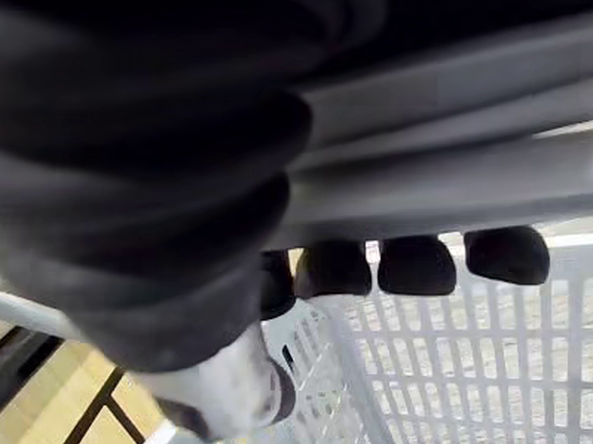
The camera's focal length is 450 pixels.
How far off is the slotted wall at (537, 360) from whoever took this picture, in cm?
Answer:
27.6 centimeters
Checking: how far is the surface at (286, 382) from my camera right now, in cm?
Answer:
10.1 centimeters
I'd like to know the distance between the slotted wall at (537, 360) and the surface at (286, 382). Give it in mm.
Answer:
244 millimeters
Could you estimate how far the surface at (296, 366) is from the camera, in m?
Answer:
0.277 meters
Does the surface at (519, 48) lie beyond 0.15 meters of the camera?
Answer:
no
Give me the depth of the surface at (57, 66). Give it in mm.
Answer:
46 millimeters
